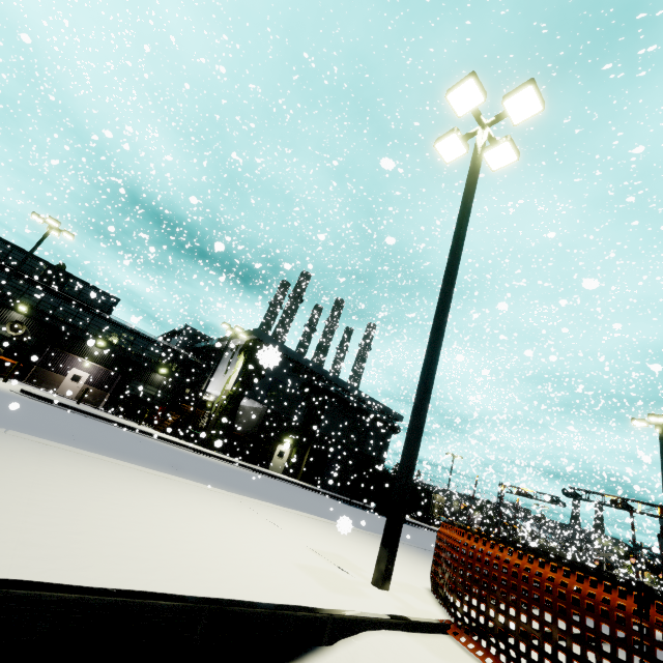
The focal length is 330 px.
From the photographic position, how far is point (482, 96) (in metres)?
7.54

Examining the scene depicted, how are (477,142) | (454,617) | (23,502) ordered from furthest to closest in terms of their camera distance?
(477,142) > (454,617) > (23,502)

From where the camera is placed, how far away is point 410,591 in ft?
15.8

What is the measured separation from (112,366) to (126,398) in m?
3.92

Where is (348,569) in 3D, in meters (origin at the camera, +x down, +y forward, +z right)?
(3.42, 4.76, 0.25)

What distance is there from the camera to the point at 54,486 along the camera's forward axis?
361 centimetres

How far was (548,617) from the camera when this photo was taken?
693cm

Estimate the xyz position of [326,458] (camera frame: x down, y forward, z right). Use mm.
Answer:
(13099, 34219, -481)

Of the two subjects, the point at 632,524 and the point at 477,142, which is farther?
the point at 632,524

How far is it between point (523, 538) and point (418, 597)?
9658cm

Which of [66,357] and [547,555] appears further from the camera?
[66,357]

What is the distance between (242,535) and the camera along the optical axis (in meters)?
4.45

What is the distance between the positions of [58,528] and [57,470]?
7.16 feet

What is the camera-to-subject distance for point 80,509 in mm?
3221

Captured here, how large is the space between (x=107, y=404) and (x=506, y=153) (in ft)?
116

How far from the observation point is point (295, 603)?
2.86m

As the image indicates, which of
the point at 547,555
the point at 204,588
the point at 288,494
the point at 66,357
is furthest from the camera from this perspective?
the point at 66,357

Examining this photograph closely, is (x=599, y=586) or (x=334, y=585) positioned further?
(x=334, y=585)

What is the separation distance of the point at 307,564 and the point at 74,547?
275 centimetres

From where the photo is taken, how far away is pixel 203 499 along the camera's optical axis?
5922mm

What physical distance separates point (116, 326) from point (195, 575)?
115 ft

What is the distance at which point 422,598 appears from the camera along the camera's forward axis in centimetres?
463

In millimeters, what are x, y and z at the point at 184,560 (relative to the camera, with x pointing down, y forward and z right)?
(2005, 2896, -1281)
